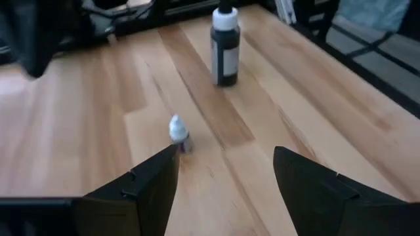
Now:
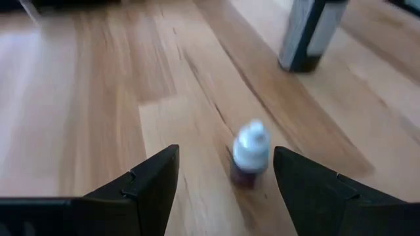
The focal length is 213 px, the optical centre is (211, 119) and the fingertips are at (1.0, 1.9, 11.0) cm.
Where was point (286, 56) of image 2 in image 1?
[214, 76]
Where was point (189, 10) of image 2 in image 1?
[157, 47]
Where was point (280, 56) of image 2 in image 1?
[212, 76]
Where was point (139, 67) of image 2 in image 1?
[124, 90]
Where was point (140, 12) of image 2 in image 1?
[124, 50]
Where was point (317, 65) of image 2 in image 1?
[236, 80]
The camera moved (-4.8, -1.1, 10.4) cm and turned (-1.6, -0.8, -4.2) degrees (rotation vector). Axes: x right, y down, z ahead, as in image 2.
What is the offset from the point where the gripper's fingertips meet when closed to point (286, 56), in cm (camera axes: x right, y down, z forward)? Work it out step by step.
Same point in image 1: (214, 76)
Lens distortion: small
Corrected for the turn = (214, 76) rotated by (1.6, 0.8, 4.2) degrees = (220, 70)
Shift in x = 220 - 286 = -66 px
Pixels from centre = 220 - 211 = 9 px
Depth = (focal length * move right - pixels from centre * move ahead) / shift = (213 * (-4.8) - 9 * 10.4) / (-66) = (-1022.4 - 93.6) / (-66) = -1116 / (-66) = 16.9 cm
Right of the camera = (x - centre x) * depth / focal length = (286 - 211) * 16.9 / 213 = 6.0 cm
Down from the camera = (y - centre y) * depth / focal length = (56 - 119) * 16.9 / 213 = -5.0 cm
From the fingertips = (right, down, depth) - fingertips = (6.0, -5.0, 16.9) - (1.0, 1.9, 11.0) = (5.0, -6.9, 5.9) cm
Between the fingers? no
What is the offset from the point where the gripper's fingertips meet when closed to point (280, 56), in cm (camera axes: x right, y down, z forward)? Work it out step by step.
Same point in image 1: (212, 76)
Lens distortion: small
Corrected for the turn = (212, 76) rotated by (1.6, 0.8, 4.2) degrees = (218, 70)
Shift in x = 218 - 280 = -62 px
Pixels from centre = 218 - 211 = 7 px
Depth = (focal length * move right - pixels from centre * move ahead) / shift = (213 * (-4.8) - 7 * 10.4) / (-62) = (-1022.4 - 72.8) / (-62) = -1095.2 / (-62) = 17.7 cm
Right of the camera = (x - centre x) * depth / focal length = (280 - 211) * 17.7 / 213 = 5.7 cm
Down from the camera = (y - centre y) * depth / focal length = (56 - 119) * 17.7 / 213 = -5.2 cm
From the fingertips = (right, down, depth) - fingertips = (5.7, -5.2, 17.7) - (1.0, 1.9, 11.0) = (4.7, -7.1, 6.7) cm
Between the fingers? no
